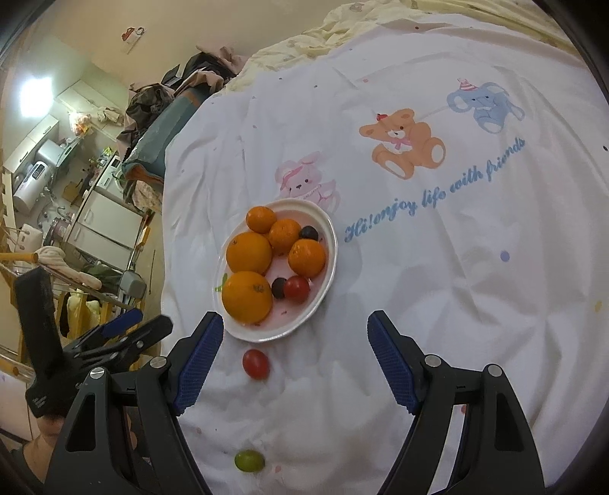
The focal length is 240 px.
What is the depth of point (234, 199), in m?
0.41
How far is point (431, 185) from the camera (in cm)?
22.7
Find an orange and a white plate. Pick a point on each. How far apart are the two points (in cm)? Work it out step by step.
Orange: at (246, 291), depth ≈ 25.9 cm
White plate: at (286, 316), depth ≈ 26.8 cm
Offset across the image ≈ 5.4 cm
Depth offset = 26.8 - 25.9 = 0.9 cm
Total distance = sqrt(offset across the image^2 + depth offset^2) = sqrt(5.4^2 + 0.9^2) = 5.5 cm
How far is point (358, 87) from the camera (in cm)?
35.7
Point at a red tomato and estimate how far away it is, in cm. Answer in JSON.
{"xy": [257, 365], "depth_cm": 24.0}
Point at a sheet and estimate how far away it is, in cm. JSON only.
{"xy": [470, 219], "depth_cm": 18.7}
